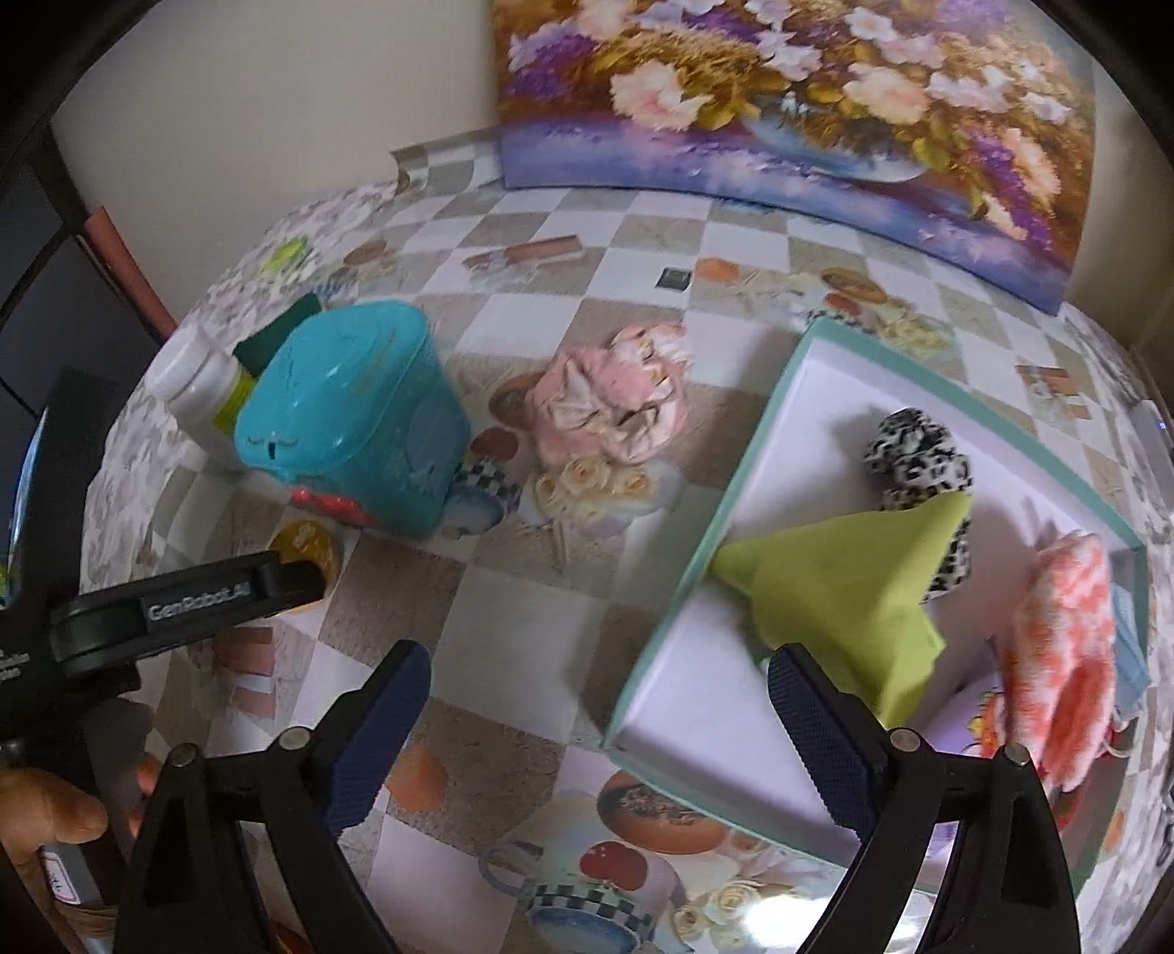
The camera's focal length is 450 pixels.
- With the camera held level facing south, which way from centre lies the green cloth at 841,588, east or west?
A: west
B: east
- A
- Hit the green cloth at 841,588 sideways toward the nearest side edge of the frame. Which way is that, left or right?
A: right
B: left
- A
